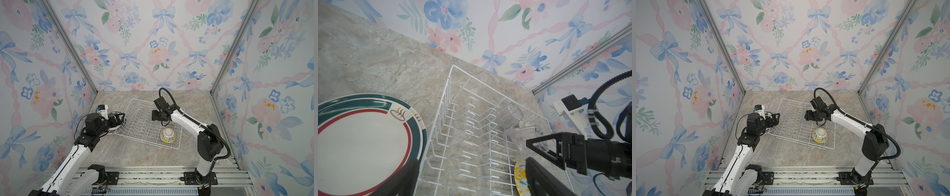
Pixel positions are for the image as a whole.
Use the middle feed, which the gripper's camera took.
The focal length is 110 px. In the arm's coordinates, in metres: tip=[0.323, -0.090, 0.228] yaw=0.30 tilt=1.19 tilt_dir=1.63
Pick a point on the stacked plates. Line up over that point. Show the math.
Stacked plates: at (360, 144)
Going straight down, the gripper lands at: (420, 181)
Error right in the image ≈ -0.123 m
Error up in the image ≈ 0.049 m
Image right, in the arm's axes = (cos(yaw), sin(yaw)) = (cos(0.30), sin(0.30)) = (0.955, 0.296)
Image up, in the arm's axes = (-sin(yaw), cos(yaw)) = (-0.296, 0.955)
Move = error right × image right + error up × image up = -0.123 × (0.955, 0.296) + 0.049 × (-0.296, 0.955) = (-0.132, 0.010) m
Target = tip + move = (0.323, -0.090) + (-0.132, 0.010) = (0.191, -0.080) m
Length of the move = √((-0.132)² + 0.010²) = 0.132 m
Lined up before moving (within 0.02 m)? 0.132 ≥ 0.02, so no
